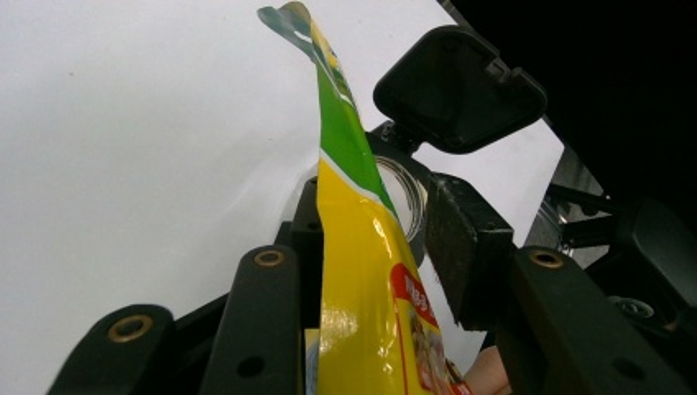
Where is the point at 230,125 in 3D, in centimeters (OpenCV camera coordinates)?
(-8.7, -5.3, 26.5)

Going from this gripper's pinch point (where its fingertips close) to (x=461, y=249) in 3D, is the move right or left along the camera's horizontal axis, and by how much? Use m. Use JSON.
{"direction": "right", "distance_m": 0.017}

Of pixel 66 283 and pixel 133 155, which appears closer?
pixel 66 283

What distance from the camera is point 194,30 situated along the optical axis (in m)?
0.27

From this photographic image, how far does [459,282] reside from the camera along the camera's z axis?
87 millimetres

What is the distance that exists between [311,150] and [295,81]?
0.06 metres

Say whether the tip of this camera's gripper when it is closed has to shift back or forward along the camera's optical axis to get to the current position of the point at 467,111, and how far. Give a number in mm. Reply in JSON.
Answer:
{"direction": "forward", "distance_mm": 80}

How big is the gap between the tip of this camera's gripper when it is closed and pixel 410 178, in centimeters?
11.7

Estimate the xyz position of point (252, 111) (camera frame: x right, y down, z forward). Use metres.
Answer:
(-0.074, -0.067, 0.275)

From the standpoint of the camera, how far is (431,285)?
31.1 centimetres

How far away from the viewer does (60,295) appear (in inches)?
7.84

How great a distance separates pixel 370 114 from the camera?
0.32 metres

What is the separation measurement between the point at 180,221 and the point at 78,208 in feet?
0.18

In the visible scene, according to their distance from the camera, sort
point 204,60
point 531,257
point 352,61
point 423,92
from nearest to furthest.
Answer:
point 531,257
point 423,92
point 204,60
point 352,61

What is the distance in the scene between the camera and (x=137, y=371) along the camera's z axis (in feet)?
0.17

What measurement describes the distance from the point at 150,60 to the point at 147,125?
50mm

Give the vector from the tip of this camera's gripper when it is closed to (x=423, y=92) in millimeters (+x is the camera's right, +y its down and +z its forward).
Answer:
(30, -58, 79)

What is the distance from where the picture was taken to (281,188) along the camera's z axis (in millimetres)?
272

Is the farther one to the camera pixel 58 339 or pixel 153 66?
pixel 153 66

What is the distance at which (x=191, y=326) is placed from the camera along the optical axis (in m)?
0.07

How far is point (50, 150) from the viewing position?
0.21 meters

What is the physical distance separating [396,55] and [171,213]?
10.00 inches

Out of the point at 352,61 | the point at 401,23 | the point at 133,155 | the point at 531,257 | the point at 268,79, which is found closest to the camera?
the point at 531,257

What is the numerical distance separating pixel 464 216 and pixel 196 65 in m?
0.25

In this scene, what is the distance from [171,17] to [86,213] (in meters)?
0.15

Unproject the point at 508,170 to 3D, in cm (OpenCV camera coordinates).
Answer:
(17.5, -3.0, 38.9)

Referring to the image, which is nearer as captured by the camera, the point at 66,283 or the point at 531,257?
the point at 531,257
